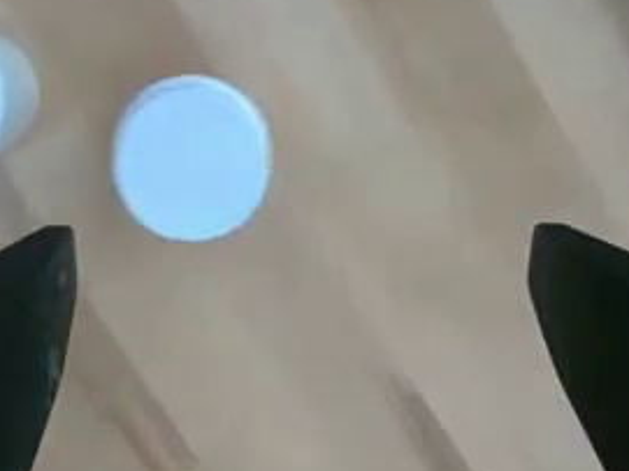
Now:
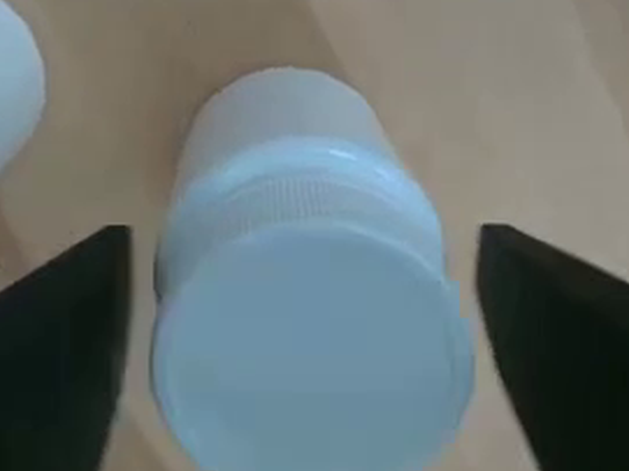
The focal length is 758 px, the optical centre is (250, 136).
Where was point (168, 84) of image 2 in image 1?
[114, 91]
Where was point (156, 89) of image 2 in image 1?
[107, 94]
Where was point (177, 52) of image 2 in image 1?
[118, 71]
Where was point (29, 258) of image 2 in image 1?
[30, 212]
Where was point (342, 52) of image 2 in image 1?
[217, 64]
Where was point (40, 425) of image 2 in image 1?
on the gripper
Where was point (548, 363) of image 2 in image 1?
on the gripper
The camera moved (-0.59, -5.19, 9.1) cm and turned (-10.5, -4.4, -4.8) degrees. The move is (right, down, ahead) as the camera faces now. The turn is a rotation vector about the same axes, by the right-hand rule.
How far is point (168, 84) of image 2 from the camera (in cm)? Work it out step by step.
Match in image 1: (114, 91)
Lens distortion: small
Without the rotation = (114, 91) rotated by (10.5, 4.4, 4.8) degrees = (181, -59)
Shift in y = -59 − 84 = -143 px
Pixels from centre = -59 − 136 = -195 px
Depth = (focal length × move down − pixels from centre × move ahead) ÷ shift = (758 × (-5.19) − (-195) × 9.1) ÷ (-143) = (-3934.02 − (-1774.5)) ÷ (-143) = -2159.52 ÷ (-143) = 15.1 cm
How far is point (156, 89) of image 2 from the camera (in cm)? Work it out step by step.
Match in image 1: (107, 94)
Lens distortion: small
Without the rotation = (107, 94) rotated by (10.5, 4.4, 4.8) degrees = (173, -57)
Shift in y = -57 − 89 = -146 px
Pixels from centre = -57 − 136 = -193 px
Depth = (focal length × move down − pixels from centre × move ahead) ÷ shift = (758 × (-5.19) − (-193) × 9.1) ÷ (-146) = (-3934.02 − (-1756.3)) ÷ (-146) = -2177.72 ÷ (-146) = 14.9 cm
